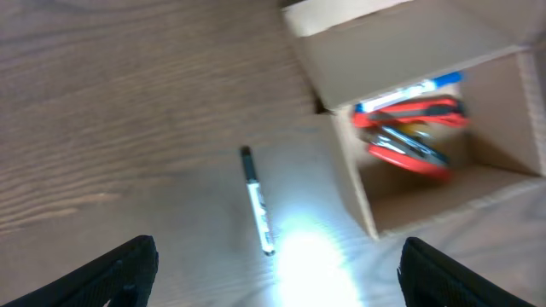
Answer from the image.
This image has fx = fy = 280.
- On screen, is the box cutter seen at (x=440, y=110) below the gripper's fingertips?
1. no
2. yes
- 1
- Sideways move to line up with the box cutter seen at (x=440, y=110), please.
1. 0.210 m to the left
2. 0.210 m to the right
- 2
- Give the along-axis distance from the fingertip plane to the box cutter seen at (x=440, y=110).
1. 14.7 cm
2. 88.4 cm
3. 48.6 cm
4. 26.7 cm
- 4
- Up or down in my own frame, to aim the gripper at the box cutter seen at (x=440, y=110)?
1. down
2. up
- 1
